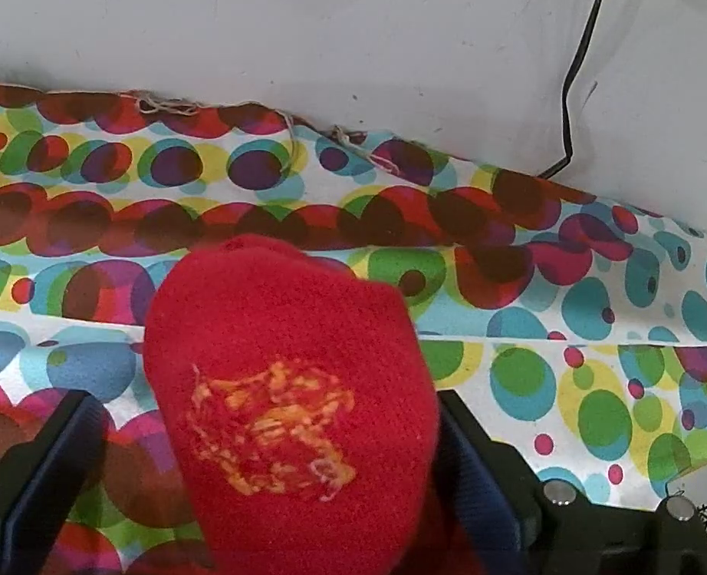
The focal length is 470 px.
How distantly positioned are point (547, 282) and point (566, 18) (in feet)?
0.312

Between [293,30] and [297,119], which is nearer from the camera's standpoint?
[293,30]

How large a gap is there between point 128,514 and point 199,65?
16.4 centimetres

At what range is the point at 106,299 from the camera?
0.418 ft

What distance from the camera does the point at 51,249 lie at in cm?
13.5

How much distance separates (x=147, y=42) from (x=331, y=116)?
8.3 cm

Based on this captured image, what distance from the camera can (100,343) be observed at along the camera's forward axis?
117mm

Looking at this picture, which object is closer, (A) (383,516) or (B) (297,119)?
(A) (383,516)

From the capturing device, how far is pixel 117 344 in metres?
0.119

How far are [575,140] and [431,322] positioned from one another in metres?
0.108

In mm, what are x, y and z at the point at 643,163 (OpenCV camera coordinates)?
(136, -52, 181)

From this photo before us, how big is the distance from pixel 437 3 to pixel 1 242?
0.178m

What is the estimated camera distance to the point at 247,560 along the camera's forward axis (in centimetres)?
6.6

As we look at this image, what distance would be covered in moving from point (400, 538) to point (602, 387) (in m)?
0.100

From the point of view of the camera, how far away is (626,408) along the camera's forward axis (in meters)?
0.138

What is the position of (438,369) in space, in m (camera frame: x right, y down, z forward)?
(0.025, 0.024, 0.135)

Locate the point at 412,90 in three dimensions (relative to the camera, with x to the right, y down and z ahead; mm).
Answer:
(25, -76, 172)

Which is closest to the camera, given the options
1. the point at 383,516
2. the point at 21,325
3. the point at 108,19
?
the point at 383,516

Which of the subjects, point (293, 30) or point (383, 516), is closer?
point (383, 516)

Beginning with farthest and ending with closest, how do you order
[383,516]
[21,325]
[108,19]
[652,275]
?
[652,275]
[108,19]
[21,325]
[383,516]

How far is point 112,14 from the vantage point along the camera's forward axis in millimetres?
147

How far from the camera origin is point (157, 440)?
108mm

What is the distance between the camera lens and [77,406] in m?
0.093
